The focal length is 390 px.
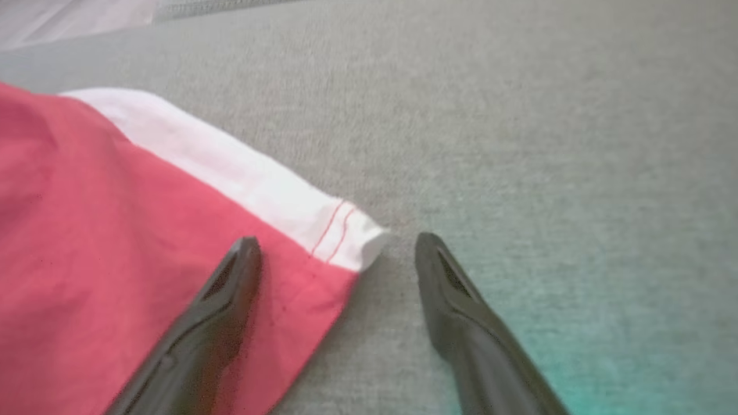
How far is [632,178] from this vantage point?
0.122m

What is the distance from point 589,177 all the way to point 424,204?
51mm

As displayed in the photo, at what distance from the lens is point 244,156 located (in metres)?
0.128

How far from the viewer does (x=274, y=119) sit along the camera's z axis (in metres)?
0.150

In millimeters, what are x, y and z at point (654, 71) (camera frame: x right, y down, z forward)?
(112, -54, 161)

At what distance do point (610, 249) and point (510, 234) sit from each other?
0.025 metres

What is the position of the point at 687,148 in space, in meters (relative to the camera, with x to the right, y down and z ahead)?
(0.101, -0.019, 0.130)

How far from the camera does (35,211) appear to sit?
0.111m

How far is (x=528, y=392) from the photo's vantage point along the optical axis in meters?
0.064

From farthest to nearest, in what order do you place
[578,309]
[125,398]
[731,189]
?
[731,189], [578,309], [125,398]

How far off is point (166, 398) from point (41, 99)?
130 millimetres

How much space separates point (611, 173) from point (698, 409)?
0.219ft

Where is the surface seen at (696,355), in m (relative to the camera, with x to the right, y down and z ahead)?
(0.072, 0.033, 0.088)

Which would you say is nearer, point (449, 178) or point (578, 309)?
point (578, 309)

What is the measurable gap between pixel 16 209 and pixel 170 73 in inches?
4.10

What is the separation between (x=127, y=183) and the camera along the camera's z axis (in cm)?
11.8

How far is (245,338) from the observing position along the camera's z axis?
0.090m

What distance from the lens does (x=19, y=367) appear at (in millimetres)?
83

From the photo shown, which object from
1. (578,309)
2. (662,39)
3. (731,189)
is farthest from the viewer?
(662,39)

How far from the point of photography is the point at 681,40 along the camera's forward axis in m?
0.177

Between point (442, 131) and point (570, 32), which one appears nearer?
point (442, 131)

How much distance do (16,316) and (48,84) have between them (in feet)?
0.545

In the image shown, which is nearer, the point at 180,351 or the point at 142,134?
the point at 180,351
